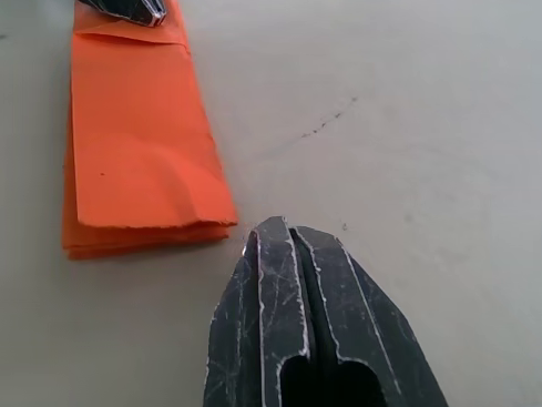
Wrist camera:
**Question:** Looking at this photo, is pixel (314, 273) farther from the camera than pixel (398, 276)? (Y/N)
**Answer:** N.

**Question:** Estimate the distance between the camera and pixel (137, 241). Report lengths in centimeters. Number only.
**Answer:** 11.1

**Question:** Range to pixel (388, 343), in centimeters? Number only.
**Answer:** 6.3

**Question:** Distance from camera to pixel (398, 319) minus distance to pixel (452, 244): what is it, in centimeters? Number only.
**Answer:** -5.0

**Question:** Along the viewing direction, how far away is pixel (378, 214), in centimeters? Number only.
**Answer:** 12.4

